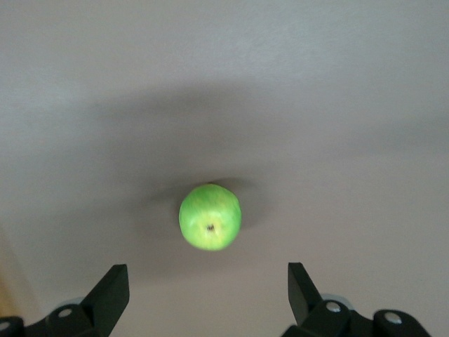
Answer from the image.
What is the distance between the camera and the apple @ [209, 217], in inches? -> Looks like 12.4 in.
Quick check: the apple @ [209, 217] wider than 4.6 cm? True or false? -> True.
